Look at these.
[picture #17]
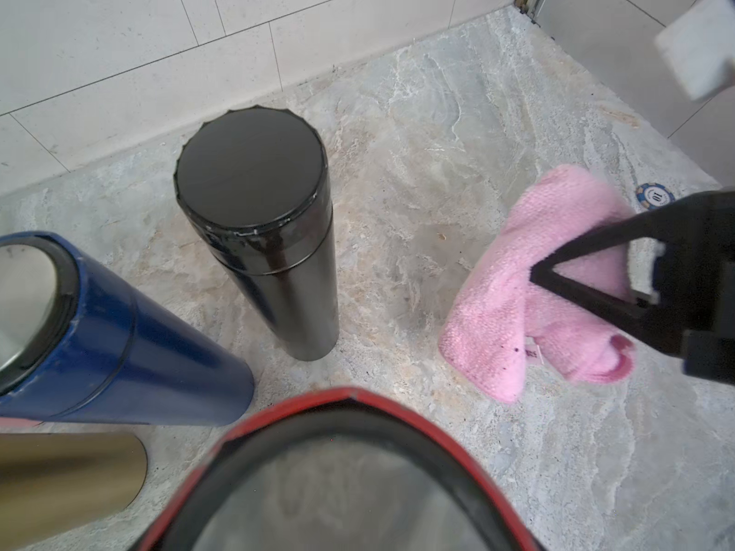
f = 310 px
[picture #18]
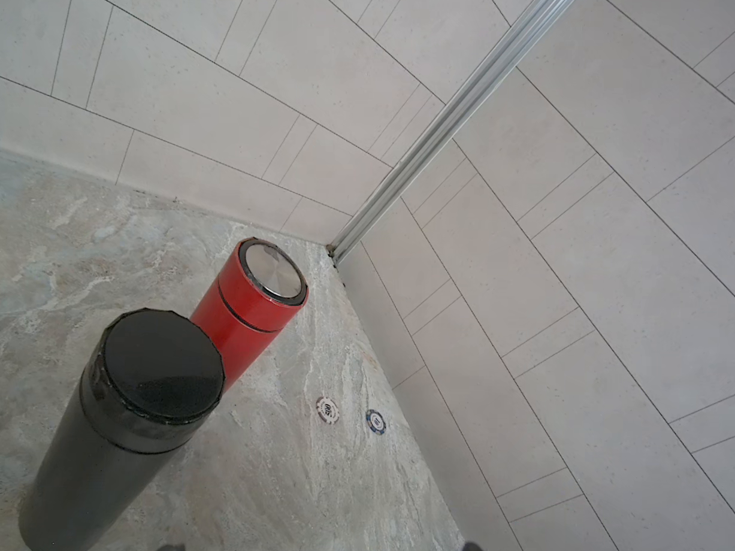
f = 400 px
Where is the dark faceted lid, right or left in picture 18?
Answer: left
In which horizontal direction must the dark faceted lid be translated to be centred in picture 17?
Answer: right
